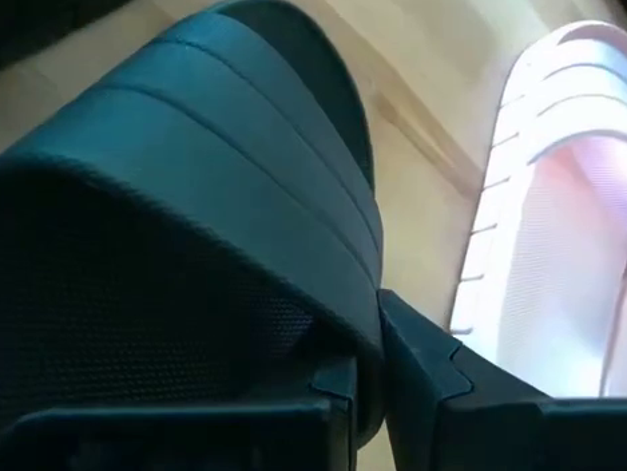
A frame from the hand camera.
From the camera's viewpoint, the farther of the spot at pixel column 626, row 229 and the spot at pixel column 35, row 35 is the spot at pixel column 626, row 229.
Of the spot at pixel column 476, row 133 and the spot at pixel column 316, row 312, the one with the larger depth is the spot at pixel column 476, row 133.
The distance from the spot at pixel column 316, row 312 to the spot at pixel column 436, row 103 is 6.3 inches.
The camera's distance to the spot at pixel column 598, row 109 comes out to 7.2 inches.
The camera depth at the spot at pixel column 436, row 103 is 8.1 inches.
